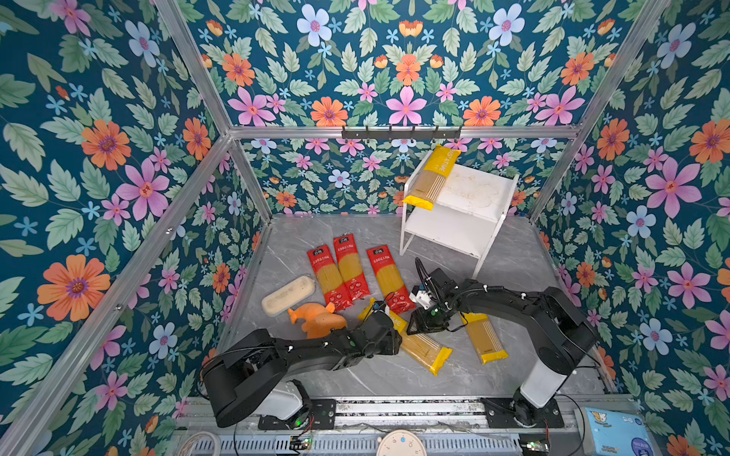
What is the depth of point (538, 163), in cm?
106.7
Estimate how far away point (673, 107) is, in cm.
65.9
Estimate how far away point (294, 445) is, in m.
0.740
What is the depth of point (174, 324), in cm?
75.3
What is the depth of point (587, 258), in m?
0.954
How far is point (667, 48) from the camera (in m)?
0.670
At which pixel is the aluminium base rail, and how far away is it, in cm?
(375, 407), 77.0 cm
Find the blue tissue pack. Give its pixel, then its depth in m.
(614, 433), 0.682 m
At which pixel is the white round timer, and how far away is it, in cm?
(401, 442), 69.6 cm
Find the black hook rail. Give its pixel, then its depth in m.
(413, 135), 0.942 m
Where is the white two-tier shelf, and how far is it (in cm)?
(471, 205), 80.0 cm
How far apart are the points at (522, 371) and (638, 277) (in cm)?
41.2
